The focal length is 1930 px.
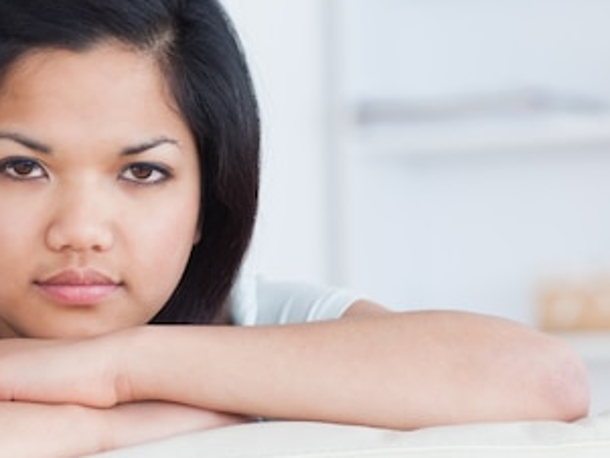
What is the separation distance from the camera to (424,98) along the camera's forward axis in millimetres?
4198

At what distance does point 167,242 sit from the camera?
1.47 m

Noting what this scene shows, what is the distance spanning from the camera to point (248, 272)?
5.69 ft

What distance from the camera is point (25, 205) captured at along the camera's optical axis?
55.4 inches

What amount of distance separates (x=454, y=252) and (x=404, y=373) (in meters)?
2.96

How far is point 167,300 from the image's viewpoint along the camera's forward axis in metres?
1.60

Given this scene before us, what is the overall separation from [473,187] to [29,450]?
3.15 m

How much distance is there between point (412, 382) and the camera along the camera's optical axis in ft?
4.09

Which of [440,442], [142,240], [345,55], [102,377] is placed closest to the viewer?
[440,442]

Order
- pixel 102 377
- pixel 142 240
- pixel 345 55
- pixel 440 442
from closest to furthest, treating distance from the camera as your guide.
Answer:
pixel 440 442, pixel 102 377, pixel 142 240, pixel 345 55

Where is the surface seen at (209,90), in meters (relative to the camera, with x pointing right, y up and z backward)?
(-0.08, 0.11, -1.52)

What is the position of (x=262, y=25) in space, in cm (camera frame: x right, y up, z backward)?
(-8, 40, -379)

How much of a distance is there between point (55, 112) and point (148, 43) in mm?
113

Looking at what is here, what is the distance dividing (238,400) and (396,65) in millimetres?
3056

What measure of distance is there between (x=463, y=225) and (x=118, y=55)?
278 centimetres

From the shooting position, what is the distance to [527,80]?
4148 millimetres

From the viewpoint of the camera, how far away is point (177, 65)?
4.93 ft

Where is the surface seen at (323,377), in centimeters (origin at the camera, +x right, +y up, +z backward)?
(1, -9, -123)

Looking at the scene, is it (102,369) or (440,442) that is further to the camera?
(102,369)

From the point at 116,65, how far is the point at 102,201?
0.11 m

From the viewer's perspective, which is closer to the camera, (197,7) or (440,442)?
(440,442)

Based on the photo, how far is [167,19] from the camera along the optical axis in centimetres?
151

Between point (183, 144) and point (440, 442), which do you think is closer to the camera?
point (440, 442)
